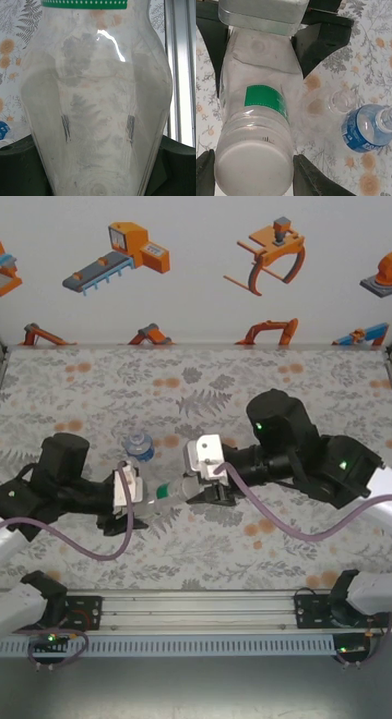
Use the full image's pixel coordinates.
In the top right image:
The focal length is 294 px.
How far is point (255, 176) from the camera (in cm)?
14.2
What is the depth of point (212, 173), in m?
0.135
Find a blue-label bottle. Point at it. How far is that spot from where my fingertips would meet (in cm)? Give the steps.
Where the fingertips would meet: at (255, 160), depth ≈ 14.9 cm
Blue-label bottle: at (363, 130), depth ≈ 40.0 cm
Forward = object depth - fingertip depth = 40.0 - 14.9 = 25.1 cm
Right of the fingertips ≈ 14.5 cm
Down from the fingertips ≈ -0.8 cm
Total distance = √(forward² + right² + down²) = √(25.1² + 14.5² + (-0.8)²) = 29.0 cm
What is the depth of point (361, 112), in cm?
40.9
